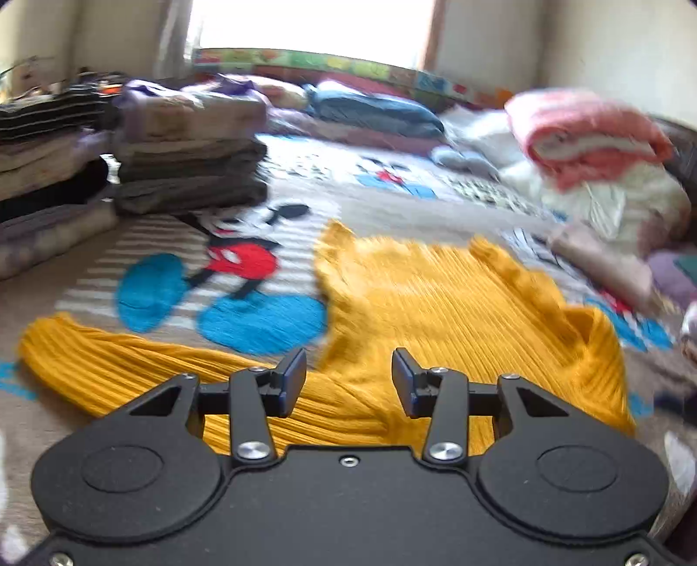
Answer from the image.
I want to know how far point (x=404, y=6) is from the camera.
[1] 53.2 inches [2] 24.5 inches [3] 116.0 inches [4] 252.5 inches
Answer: 1
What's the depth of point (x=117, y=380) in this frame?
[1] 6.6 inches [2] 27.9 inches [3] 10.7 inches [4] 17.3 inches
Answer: 1
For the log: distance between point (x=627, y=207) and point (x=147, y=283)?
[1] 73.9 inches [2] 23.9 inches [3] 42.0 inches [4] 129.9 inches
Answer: 3
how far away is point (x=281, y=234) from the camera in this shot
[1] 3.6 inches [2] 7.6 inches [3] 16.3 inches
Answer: 3
